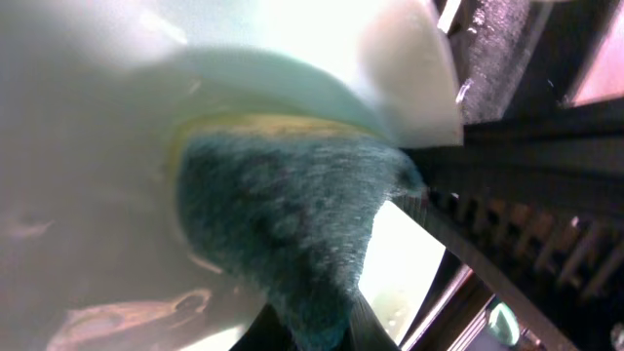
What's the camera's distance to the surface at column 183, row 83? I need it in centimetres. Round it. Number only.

6

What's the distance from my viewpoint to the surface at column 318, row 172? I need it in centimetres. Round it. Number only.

7

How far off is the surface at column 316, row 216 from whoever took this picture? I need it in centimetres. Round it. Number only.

7

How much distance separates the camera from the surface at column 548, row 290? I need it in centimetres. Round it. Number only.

7

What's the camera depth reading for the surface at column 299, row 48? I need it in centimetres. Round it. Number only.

7

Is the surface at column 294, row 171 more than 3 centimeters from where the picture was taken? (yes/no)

yes

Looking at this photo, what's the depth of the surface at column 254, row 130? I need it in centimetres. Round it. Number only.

7

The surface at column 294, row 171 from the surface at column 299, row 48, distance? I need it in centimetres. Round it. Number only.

3

